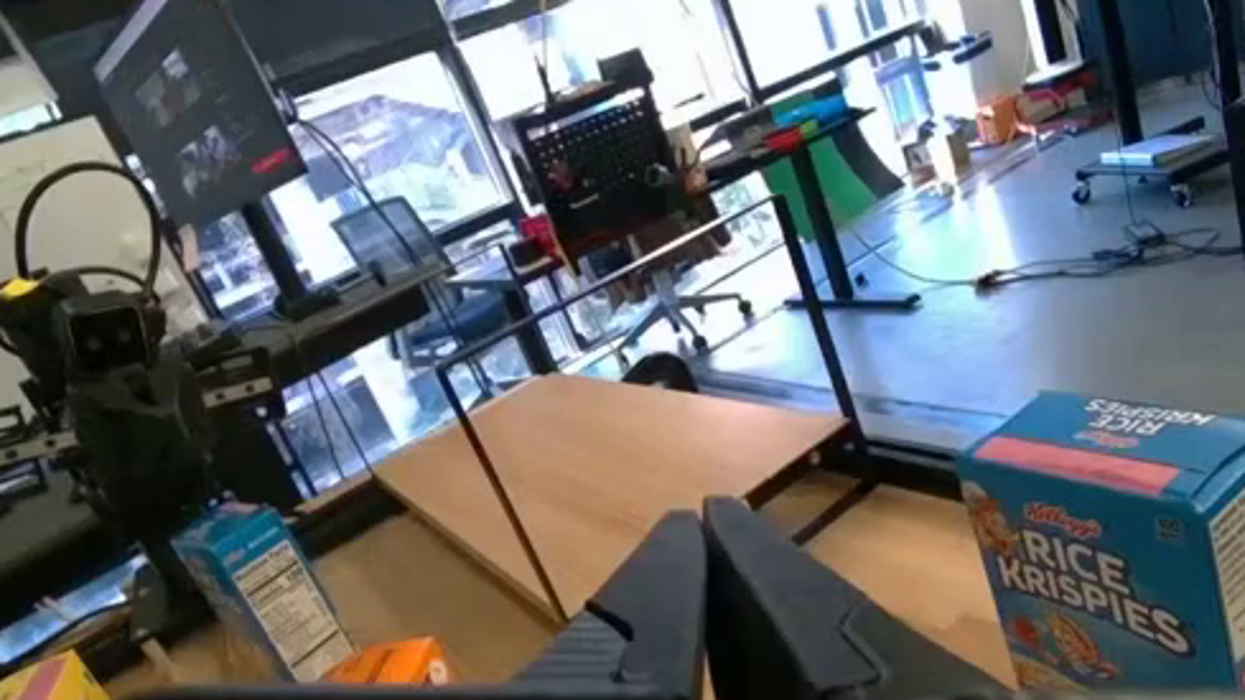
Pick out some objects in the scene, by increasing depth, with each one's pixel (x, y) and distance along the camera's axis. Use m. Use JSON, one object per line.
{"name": "black standing desk", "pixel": [731, 166], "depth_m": 2.923}
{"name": "orange box", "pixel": [999, 120], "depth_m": 4.710}

